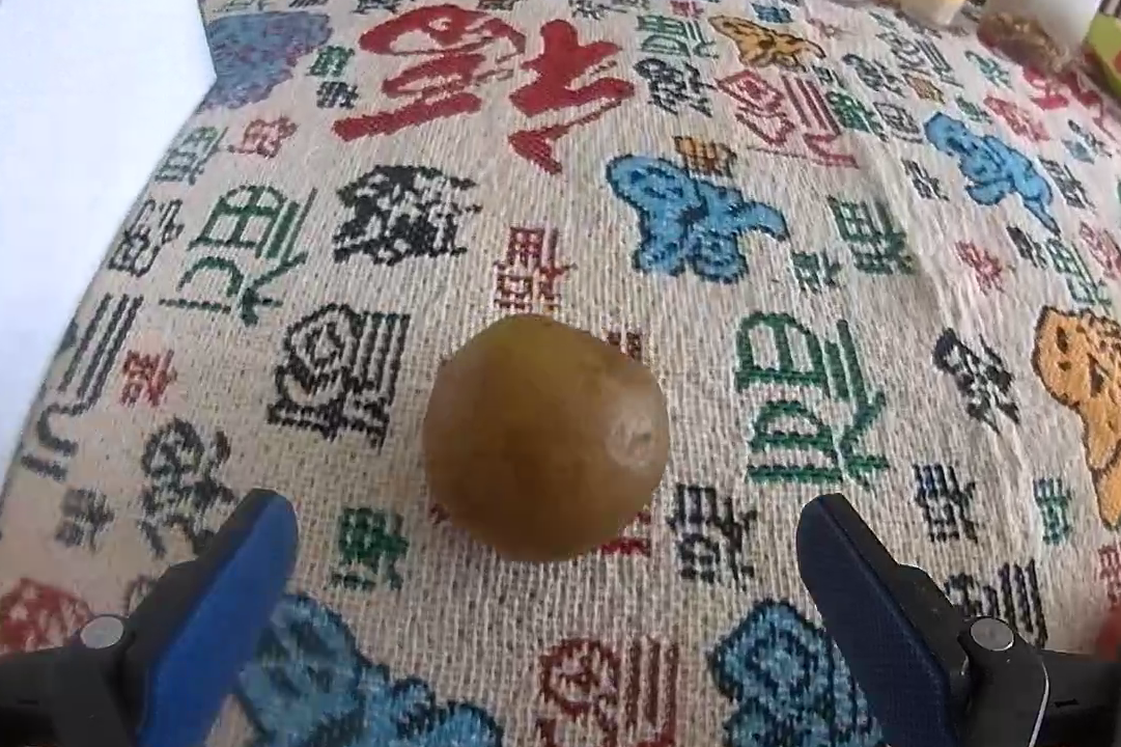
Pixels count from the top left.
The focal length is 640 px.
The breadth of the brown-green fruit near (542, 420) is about five centimetres.
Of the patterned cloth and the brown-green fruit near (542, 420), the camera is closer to the brown-green fruit.
